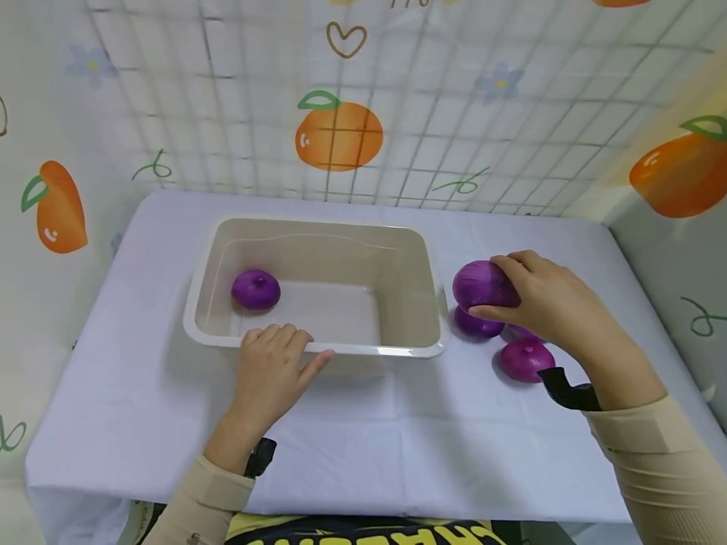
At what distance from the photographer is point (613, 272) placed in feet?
2.624

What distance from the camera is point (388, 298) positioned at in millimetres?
653

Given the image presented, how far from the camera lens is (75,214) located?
1.856 ft

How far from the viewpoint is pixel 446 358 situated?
2.070 ft

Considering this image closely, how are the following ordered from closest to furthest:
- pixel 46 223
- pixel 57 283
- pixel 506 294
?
pixel 506 294 → pixel 46 223 → pixel 57 283

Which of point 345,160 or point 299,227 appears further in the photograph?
point 345,160

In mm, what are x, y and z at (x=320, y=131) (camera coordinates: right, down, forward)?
(-77, -275, 655)

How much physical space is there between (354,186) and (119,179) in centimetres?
50.0

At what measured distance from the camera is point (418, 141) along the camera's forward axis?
689 mm

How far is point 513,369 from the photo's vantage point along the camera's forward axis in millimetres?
609

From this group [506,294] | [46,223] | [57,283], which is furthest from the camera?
[57,283]

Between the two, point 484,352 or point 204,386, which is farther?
point 484,352

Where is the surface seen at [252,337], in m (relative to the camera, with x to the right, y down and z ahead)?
(-0.124, 0.081, 0.408)

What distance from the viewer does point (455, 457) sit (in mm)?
548

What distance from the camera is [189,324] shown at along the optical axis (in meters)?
0.415

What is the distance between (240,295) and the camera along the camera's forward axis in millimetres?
602

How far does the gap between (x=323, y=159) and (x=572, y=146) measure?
1.441ft

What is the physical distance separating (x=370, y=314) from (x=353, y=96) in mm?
394

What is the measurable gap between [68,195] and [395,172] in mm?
575

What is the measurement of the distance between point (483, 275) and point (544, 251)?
441mm

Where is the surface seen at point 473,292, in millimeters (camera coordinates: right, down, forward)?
(117, 24, 429)

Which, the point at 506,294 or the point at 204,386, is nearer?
the point at 506,294

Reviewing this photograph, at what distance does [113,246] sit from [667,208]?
1094mm
